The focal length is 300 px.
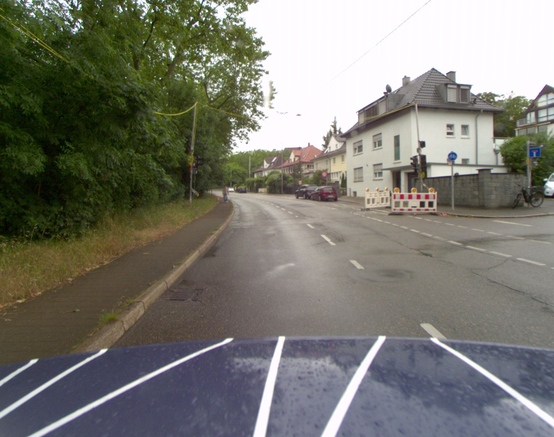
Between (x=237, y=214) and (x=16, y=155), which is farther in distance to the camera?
(x=237, y=214)

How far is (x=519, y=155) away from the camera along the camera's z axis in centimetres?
1993

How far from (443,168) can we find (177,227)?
18.2 meters

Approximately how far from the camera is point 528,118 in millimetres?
52251

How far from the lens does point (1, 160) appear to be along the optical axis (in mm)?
4504

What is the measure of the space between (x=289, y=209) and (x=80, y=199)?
14.1m

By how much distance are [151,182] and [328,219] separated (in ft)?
25.7

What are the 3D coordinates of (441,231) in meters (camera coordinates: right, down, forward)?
(5.55, 0.42, 9.96)

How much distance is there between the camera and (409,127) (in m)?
23.3

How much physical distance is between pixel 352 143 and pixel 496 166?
15.6 m

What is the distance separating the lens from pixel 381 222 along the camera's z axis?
12493mm

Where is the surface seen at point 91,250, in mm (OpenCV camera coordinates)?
(-3586, 600, 5900)

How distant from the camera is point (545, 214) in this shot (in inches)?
488

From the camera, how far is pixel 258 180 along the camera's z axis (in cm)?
7186

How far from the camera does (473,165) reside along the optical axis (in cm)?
2429

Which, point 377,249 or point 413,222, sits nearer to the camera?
point 377,249

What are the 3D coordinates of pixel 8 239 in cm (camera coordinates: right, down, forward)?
(-531, 40, 605)

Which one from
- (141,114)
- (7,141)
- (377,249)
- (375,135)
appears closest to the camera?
(7,141)

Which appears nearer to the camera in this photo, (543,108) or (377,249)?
(377,249)

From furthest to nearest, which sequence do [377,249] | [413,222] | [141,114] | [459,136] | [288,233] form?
[459,136]
[413,222]
[288,233]
[377,249]
[141,114]

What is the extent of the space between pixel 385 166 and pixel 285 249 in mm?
22437

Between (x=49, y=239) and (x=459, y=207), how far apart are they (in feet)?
57.1

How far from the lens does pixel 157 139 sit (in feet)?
24.3
